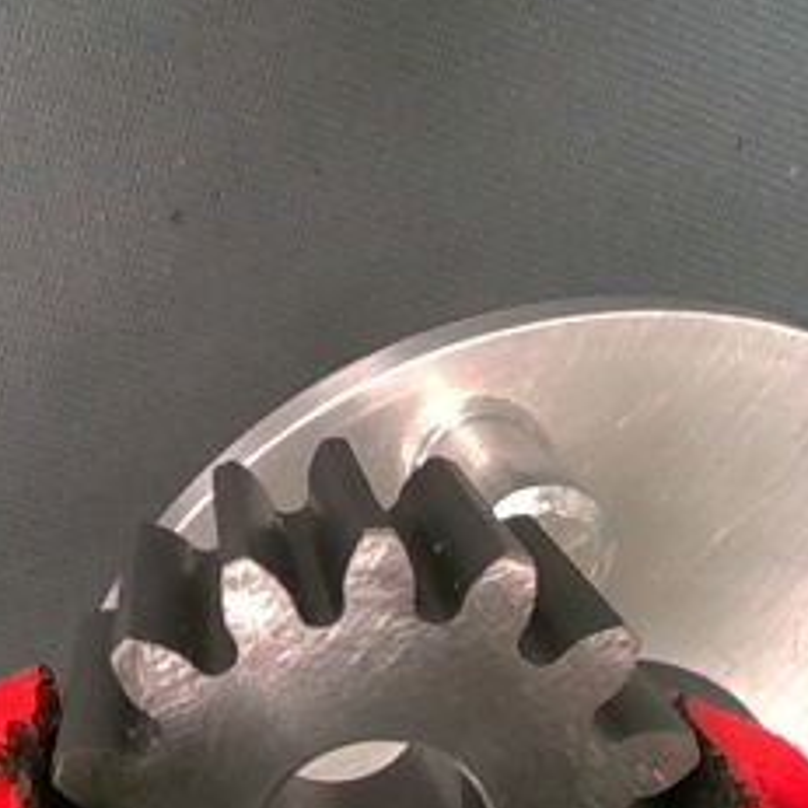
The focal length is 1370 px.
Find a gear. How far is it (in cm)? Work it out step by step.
Pixel: (362, 736)
Edges: (61, 787), (662, 787)
Size in the image = 662 - 61 = 601 px
Actual size ≈ 3.7 cm
Distance from the camera = focal length * actual size / size in the image = 1370 * 3.7 / 601 = 8.4 cm
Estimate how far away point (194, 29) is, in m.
0.142
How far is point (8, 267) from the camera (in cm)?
14.8
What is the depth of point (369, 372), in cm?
14.6
